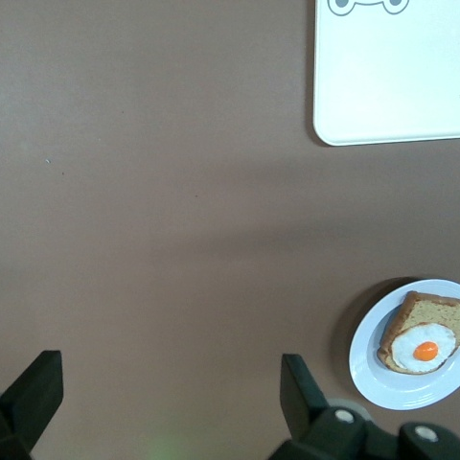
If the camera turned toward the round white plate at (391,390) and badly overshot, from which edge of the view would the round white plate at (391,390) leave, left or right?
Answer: left
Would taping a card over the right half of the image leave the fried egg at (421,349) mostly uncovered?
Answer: no
